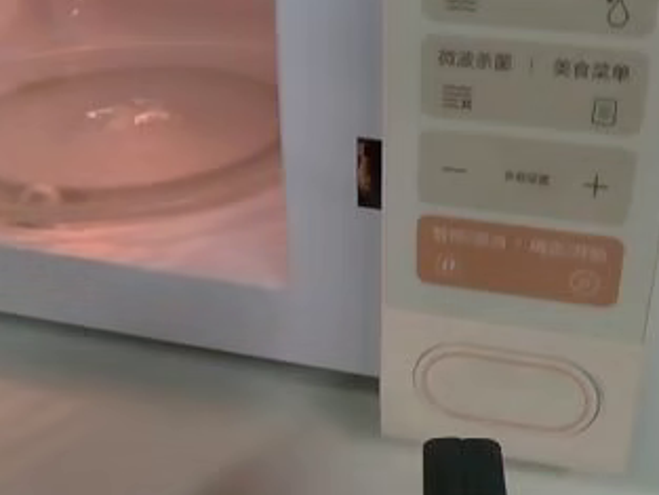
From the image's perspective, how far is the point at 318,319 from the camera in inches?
11.48

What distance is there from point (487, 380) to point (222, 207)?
0.475 feet

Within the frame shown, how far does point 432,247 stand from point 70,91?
0.978ft

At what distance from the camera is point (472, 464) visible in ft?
0.511

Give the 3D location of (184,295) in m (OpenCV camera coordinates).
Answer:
(-0.052, 0.017, 0.313)

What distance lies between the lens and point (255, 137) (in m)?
0.404

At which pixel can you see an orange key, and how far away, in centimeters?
(521, 253), 23.2 centimeters

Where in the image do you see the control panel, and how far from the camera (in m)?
[550, 87], 0.206 m

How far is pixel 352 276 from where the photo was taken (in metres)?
0.268

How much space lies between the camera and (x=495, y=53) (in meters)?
0.207

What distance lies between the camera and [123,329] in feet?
1.083

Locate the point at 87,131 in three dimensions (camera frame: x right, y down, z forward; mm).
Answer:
(-118, -58, 419)

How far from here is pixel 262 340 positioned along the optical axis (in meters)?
0.310

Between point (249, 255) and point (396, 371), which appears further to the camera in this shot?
point (249, 255)

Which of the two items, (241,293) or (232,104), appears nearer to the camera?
(241,293)

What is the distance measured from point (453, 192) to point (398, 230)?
0.021 m

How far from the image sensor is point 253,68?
0.500m

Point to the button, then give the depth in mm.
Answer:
(510, 392), 257 mm

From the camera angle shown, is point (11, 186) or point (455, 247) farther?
point (11, 186)

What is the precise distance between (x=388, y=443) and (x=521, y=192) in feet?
0.385
